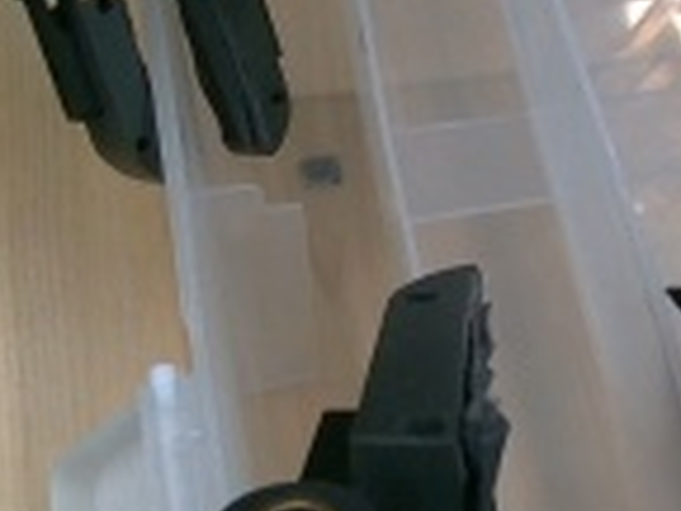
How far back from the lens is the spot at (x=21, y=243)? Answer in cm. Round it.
30 cm
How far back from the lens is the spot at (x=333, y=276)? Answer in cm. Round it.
29 cm
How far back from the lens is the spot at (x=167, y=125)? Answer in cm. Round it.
20 cm
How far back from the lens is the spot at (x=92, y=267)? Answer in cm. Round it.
30 cm
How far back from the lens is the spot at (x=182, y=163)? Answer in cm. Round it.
20 cm
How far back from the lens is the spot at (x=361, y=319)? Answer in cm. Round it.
29 cm
